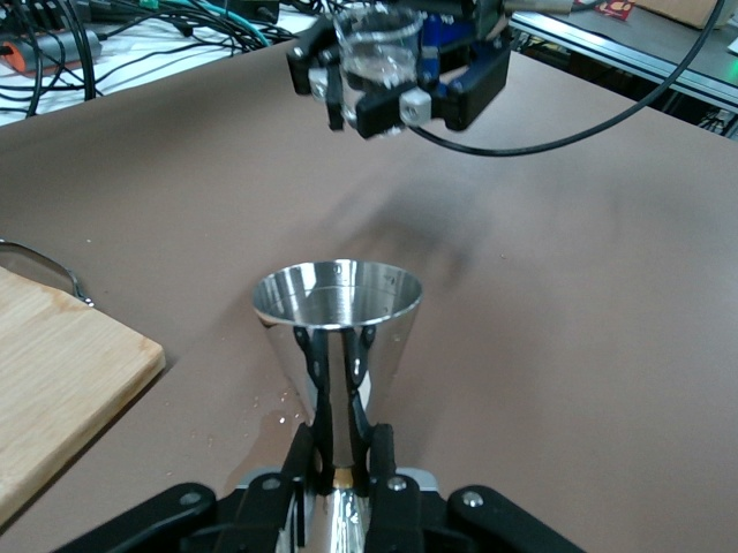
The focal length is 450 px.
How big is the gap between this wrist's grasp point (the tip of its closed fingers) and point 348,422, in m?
0.04

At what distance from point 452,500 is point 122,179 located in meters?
0.39

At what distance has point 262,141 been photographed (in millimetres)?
486

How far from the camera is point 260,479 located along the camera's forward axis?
11.8 cm

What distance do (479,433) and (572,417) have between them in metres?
0.08

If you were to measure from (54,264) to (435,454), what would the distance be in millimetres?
284

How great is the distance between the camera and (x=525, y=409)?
1.034ft

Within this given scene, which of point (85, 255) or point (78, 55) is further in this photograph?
point (78, 55)

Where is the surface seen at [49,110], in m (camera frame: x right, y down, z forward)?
(-0.327, -0.173, 0.447)

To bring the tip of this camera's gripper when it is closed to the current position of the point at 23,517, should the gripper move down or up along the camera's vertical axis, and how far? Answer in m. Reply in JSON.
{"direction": "down", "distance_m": 0.047}

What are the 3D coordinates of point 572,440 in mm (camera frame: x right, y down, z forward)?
(138, 110, 306)

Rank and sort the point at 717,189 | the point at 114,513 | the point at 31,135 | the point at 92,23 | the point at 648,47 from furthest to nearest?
the point at 648,47 > the point at 717,189 > the point at 92,23 > the point at 31,135 > the point at 114,513

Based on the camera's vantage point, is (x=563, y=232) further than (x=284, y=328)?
Yes

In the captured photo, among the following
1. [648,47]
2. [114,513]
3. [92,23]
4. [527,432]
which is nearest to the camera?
[114,513]

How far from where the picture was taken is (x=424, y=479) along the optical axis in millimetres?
134

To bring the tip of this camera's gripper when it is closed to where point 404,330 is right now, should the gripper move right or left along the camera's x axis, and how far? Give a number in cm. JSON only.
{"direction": "right", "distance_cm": 1.9}

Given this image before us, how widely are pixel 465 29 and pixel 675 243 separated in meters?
0.44

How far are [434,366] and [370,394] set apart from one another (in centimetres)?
20.6

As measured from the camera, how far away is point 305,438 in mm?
149

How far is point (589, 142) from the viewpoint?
719 mm

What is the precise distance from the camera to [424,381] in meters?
0.31

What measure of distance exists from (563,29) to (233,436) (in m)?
1.62

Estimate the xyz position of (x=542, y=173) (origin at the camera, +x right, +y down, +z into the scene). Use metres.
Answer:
(0.226, -0.144, 0.594)

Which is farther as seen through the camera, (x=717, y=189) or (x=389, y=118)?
(x=717, y=189)

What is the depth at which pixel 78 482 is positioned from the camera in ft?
0.72

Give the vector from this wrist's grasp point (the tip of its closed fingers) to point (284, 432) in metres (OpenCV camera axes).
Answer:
(-0.042, 0.027, 0.098)

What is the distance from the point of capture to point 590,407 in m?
0.33
